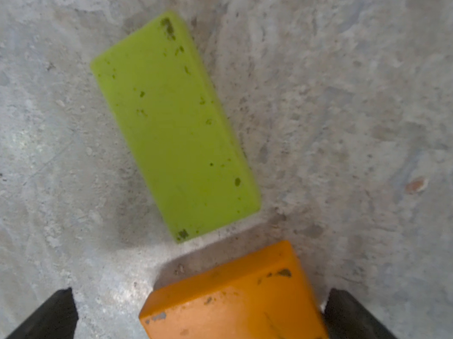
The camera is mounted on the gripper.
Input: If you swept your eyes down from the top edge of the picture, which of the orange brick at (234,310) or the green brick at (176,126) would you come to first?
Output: the green brick
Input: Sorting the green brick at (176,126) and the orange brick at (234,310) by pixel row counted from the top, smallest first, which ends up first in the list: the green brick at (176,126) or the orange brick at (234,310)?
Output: the green brick
